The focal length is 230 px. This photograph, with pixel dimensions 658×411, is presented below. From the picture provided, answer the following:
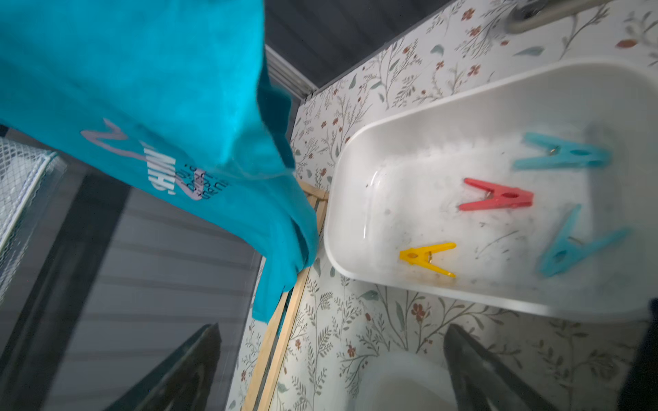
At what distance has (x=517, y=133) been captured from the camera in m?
0.216

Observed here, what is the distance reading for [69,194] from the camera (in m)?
0.370

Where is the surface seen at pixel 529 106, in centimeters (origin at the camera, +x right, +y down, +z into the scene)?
(16.7, -7.7, 19.2)

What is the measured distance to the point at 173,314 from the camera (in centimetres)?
45.5

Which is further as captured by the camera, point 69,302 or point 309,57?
point 309,57

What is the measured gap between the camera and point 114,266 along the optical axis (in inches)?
15.78

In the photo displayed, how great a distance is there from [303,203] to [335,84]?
39.5 cm

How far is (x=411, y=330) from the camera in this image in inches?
9.88

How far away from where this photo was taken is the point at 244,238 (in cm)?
44.8

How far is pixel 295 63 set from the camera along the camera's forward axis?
2.032 feet

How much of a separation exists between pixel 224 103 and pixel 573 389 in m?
0.269

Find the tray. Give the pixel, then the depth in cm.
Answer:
[355,149], 28.6 cm

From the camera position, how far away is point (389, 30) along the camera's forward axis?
48.5 cm

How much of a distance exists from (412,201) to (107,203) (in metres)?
0.498

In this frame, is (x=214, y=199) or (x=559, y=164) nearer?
(x=559, y=164)

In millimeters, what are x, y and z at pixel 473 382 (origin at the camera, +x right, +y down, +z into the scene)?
(48, 55, 76)

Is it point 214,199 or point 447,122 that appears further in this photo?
point 214,199

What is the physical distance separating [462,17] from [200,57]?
1.296 feet
